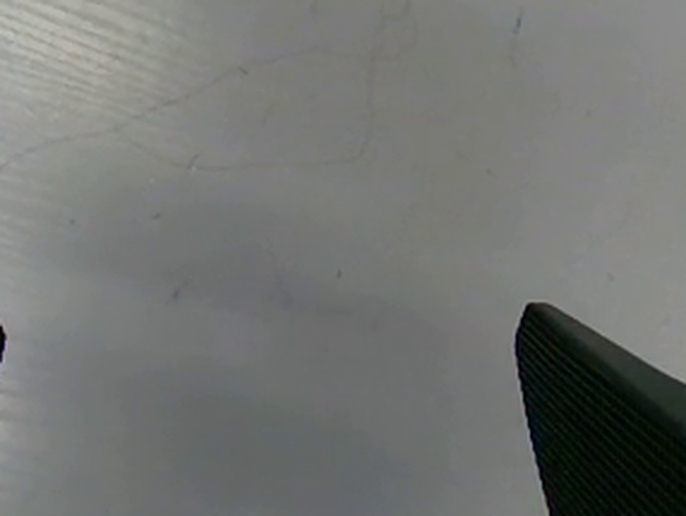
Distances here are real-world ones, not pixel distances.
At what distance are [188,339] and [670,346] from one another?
16.3cm

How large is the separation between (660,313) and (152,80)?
0.185 metres

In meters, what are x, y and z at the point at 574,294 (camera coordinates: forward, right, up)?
(0.315, 0.076, -0.012)

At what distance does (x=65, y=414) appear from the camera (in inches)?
11.02

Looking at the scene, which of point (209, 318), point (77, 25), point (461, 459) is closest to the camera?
point (77, 25)

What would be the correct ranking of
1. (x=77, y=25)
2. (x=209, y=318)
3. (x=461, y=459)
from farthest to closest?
(x=461, y=459)
(x=209, y=318)
(x=77, y=25)

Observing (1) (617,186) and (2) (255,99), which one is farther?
(1) (617,186)

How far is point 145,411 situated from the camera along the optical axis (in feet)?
0.937

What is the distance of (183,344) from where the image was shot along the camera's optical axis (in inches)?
11.25

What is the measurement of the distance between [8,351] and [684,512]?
8.92 inches

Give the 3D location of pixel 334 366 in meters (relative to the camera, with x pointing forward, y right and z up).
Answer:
(0.298, -0.003, -0.034)

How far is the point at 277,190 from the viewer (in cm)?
28.7

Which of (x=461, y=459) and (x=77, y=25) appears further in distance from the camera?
(x=461, y=459)

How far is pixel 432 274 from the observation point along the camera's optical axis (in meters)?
0.302

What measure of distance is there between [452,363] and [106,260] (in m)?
0.115

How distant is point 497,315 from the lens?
0.310 meters

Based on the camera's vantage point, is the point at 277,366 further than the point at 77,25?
Yes

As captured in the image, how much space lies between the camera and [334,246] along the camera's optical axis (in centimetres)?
29.3

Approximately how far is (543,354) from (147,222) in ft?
0.552

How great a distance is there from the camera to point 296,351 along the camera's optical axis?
295mm

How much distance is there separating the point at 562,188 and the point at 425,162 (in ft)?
0.156

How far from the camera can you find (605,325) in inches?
12.58

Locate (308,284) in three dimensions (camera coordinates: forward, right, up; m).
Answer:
(0.293, -0.011, -0.008)
